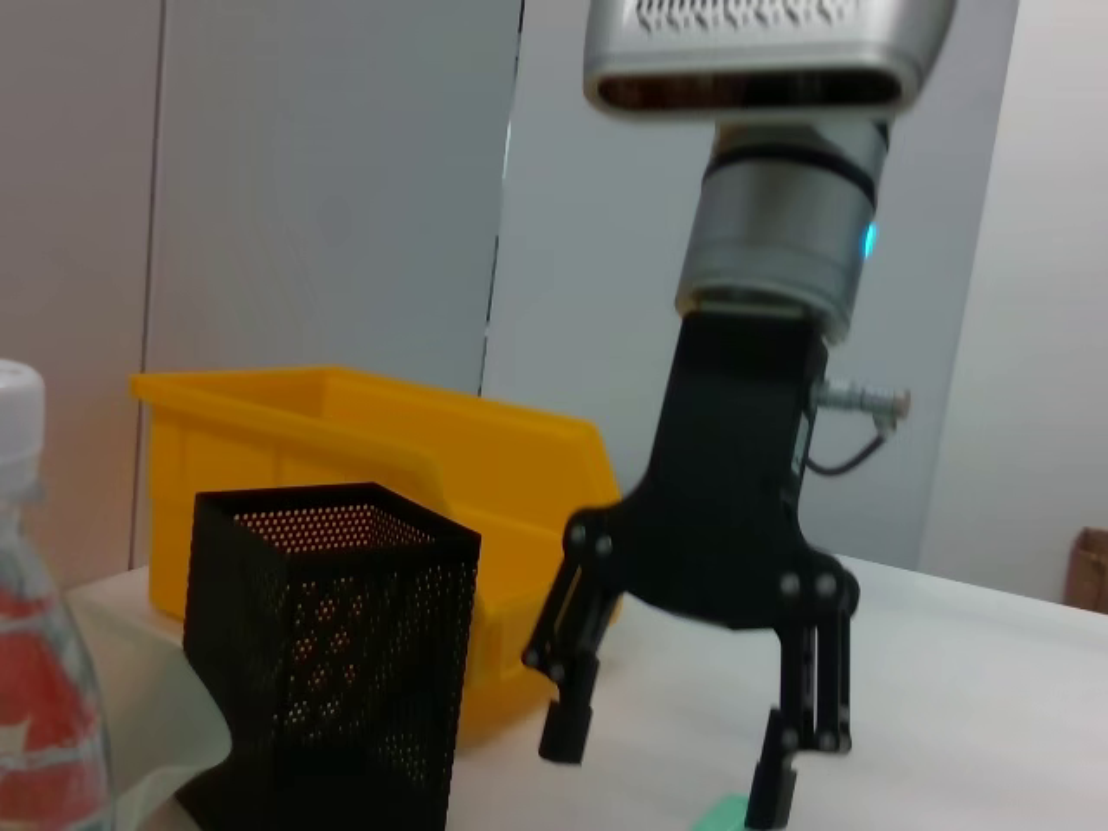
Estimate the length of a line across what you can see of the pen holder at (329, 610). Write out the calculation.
Real span ≈ 9.3 cm
Edge pixels: (187, 654), (464, 663)
Span in the image = √((464 - 187)² + (663 - 654)²) = 277 px
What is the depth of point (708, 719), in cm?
48.6
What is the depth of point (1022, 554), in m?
2.45
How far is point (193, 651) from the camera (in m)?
0.36
